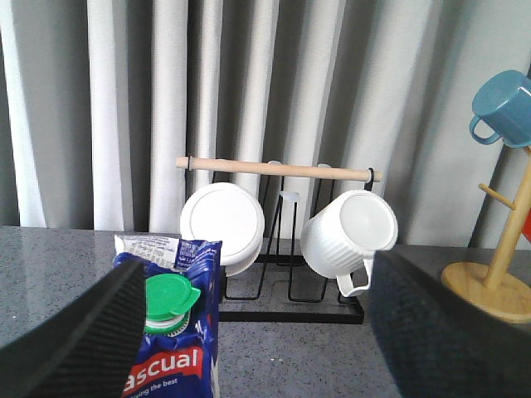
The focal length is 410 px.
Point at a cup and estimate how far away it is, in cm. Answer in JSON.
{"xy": [357, 225], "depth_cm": 42.9}
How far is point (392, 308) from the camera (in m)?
0.095
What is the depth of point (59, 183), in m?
0.611
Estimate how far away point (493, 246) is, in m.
0.735
